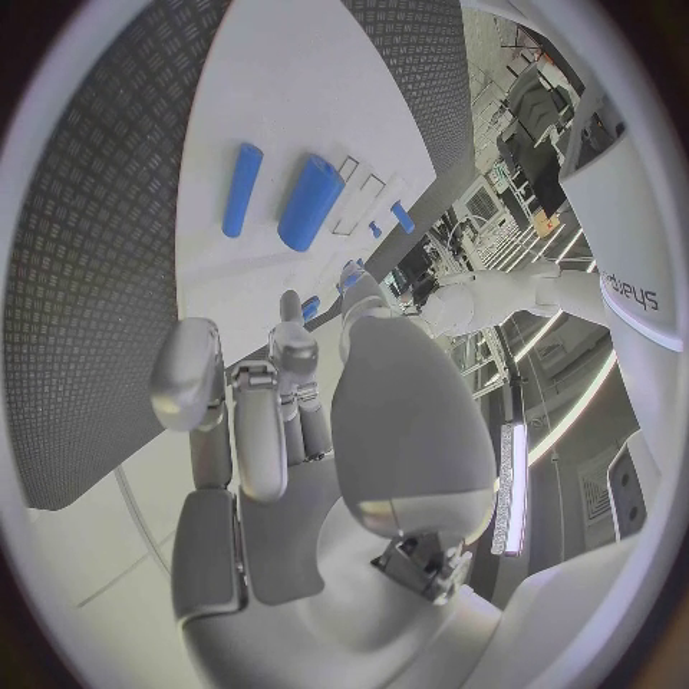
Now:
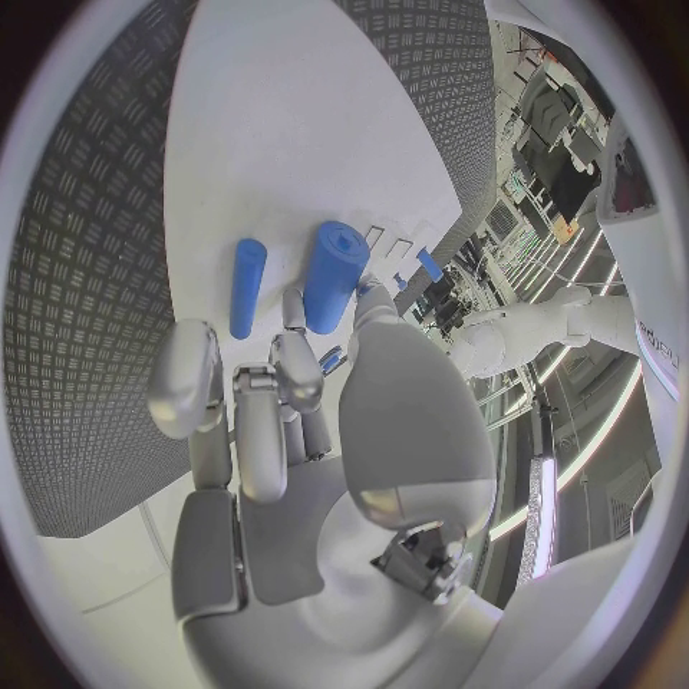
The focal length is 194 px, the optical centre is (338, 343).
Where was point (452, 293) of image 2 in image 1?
[430, 271]
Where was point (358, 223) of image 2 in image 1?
[336, 155]
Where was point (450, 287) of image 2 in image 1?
[427, 266]
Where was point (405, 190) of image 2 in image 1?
[379, 136]
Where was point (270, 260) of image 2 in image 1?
[263, 170]
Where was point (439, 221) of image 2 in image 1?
[413, 180]
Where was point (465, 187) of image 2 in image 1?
[439, 152]
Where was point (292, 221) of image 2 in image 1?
[283, 139]
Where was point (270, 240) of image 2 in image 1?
[265, 151]
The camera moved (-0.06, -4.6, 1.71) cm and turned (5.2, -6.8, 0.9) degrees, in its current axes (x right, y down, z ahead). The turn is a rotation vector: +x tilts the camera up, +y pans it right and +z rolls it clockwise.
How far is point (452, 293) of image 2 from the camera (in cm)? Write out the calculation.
Same point in image 1: (430, 271)
Lens distortion: too large to triangulate
Estimated depth ~ 166.2 cm
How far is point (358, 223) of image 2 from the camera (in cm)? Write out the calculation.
Same point in image 1: (336, 155)
Lens distortion: too large to triangulate
Estimated depth ~ 12.9 cm
